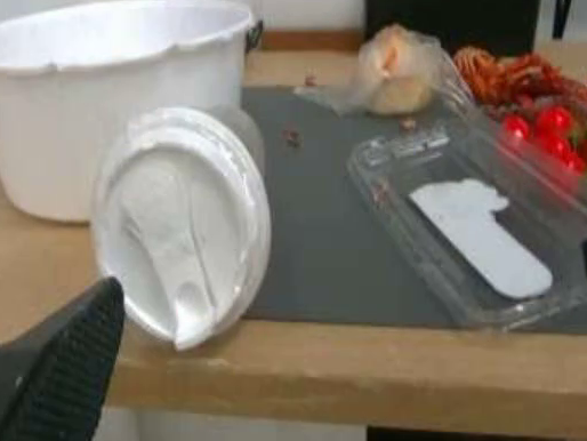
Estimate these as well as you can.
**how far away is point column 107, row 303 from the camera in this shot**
Close to 0.108 m.

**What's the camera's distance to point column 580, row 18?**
Estimated at 2.686 m.

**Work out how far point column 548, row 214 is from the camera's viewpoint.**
Point column 548, row 214 sits about 0.351 m away.

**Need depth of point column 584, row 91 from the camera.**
That's 0.496 m.

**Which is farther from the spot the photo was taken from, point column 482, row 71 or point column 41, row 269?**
I'd go with point column 482, row 71.

